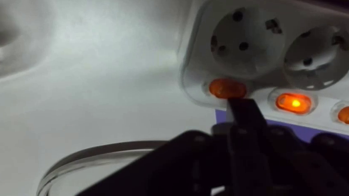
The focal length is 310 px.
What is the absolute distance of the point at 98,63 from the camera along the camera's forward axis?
21.1 cm

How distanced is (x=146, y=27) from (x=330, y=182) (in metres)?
0.145

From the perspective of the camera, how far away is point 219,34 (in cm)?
17.9

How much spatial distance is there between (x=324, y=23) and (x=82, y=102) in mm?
167

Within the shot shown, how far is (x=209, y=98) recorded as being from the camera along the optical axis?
0.611ft

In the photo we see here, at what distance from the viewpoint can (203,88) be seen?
183mm

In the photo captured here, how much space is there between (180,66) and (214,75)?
21mm

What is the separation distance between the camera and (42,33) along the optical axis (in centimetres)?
20.0

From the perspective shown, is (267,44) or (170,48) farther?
(170,48)

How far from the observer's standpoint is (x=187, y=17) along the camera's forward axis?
0.637 feet

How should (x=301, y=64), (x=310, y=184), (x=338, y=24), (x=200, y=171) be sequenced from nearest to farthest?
(x=310, y=184), (x=200, y=171), (x=338, y=24), (x=301, y=64)

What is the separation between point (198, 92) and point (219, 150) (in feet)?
0.215

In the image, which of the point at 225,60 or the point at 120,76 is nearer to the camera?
the point at 225,60

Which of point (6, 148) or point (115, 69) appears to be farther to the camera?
point (6, 148)

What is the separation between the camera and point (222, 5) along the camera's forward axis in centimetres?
15.7

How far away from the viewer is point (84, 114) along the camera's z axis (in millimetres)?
233

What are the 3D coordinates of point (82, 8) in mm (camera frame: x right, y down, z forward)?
(-57, -56, 192)

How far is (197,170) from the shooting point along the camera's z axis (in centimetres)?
12.1

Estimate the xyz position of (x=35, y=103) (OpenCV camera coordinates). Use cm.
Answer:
(-10.0, 0.4, 22.7)

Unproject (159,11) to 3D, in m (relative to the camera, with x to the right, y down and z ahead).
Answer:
(-0.010, -0.055, 0.193)

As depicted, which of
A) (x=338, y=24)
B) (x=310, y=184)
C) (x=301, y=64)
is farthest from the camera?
(x=301, y=64)

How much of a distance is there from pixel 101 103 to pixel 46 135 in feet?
0.175

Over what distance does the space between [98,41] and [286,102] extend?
126mm
